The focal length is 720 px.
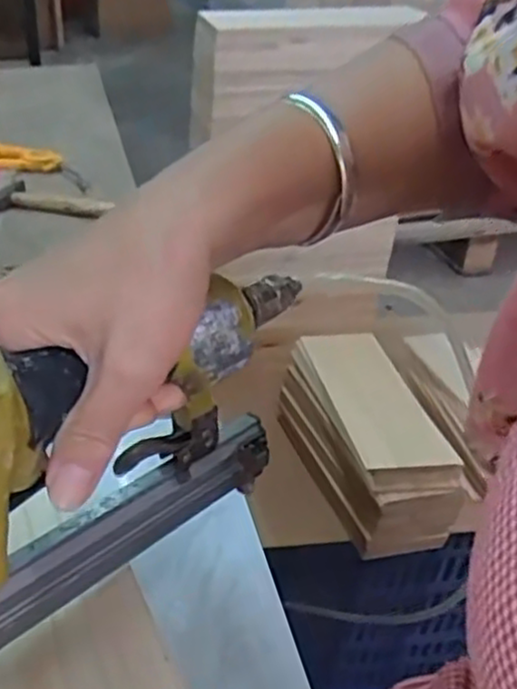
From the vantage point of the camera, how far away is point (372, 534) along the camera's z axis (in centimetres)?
80.1

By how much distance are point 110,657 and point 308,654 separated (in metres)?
0.750

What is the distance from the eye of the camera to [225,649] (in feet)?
1.293

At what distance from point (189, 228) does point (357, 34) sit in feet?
2.596

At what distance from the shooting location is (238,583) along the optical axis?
1.422ft

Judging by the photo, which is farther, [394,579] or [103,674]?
[394,579]

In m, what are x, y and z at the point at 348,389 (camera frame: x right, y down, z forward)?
(0.097, 0.058, 0.848)

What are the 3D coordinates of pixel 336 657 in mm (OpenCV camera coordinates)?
(111, 457, 1021)

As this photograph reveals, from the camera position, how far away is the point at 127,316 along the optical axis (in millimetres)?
255

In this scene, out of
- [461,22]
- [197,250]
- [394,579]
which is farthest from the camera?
[394,579]

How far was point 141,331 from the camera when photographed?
25.7cm

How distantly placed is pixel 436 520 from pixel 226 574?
1.455ft

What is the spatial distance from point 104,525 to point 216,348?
0.319 ft

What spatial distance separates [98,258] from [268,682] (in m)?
0.252

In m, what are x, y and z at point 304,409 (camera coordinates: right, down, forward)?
(0.048, 0.080, 0.846)

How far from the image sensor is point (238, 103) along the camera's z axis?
0.952 metres

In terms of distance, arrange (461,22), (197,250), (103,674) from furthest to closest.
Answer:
1. (461,22)
2. (103,674)
3. (197,250)

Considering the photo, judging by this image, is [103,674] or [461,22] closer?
[103,674]

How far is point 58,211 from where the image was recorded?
3.026 feet

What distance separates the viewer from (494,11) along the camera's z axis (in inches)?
12.73

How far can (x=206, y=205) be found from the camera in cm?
27.8

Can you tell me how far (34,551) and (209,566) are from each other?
6.53 inches
